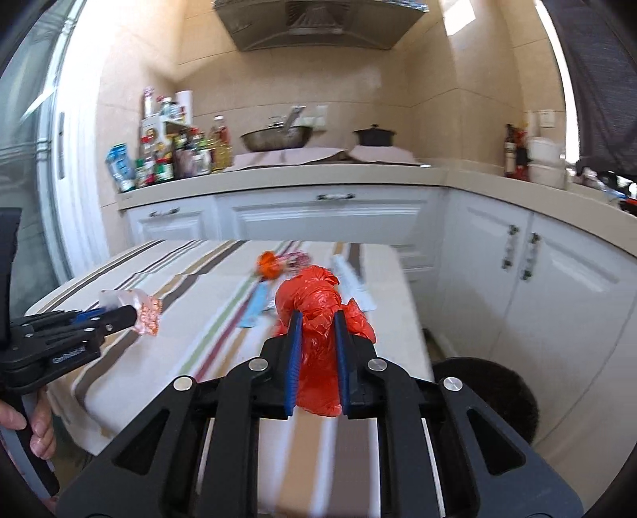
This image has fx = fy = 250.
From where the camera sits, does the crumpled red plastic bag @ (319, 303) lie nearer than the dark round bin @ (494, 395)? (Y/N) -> Y
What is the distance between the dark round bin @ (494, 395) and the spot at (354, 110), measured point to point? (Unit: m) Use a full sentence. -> The dark round bin @ (494, 395) and the spot at (354, 110) are 1.360 meters apart.
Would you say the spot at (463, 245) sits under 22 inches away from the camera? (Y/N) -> N
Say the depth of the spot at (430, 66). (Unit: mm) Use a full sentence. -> Looking through the camera, the spot at (430, 66) is about 827 millimeters away.
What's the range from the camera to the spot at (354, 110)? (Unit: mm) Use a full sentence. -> Measured from the camera, the spot at (354, 110) is 1155 millimeters away.
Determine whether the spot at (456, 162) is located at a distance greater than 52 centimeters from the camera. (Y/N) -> Y
